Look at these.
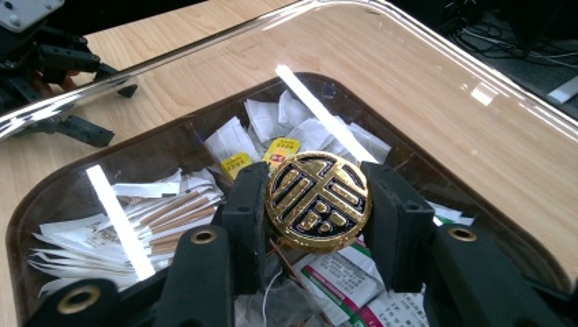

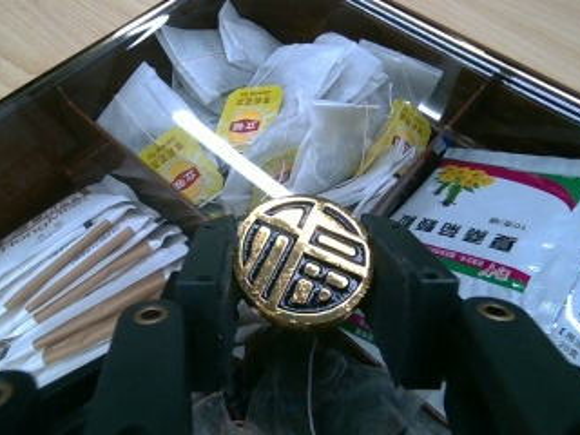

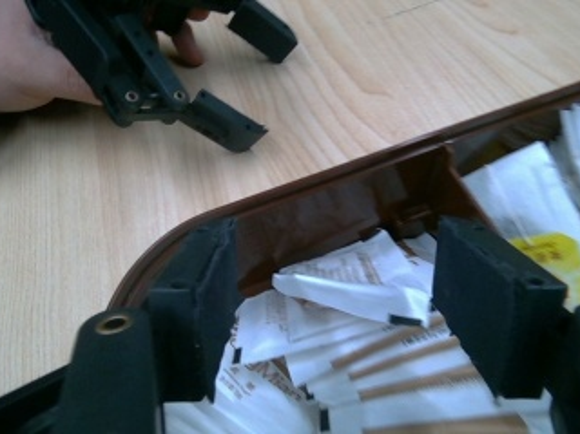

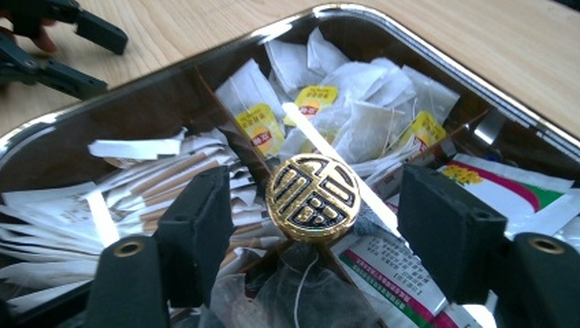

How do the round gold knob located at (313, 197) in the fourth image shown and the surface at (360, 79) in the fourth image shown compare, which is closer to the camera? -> Going with the round gold knob located at (313, 197) in the fourth image shown.
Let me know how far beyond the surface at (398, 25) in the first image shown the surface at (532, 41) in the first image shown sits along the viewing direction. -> Around 98.7cm deeper.
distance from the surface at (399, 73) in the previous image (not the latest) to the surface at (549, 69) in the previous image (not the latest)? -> It comes to 8.7cm.
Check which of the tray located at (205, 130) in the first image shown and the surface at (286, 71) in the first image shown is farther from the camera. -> The surface at (286, 71) in the first image shown is farther.
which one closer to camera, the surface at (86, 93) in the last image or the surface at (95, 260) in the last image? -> The closer one is the surface at (95, 260) in the last image.
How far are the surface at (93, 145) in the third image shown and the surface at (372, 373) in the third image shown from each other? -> I'd say 21.0cm.
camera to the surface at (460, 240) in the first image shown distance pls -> That's 6.6cm.
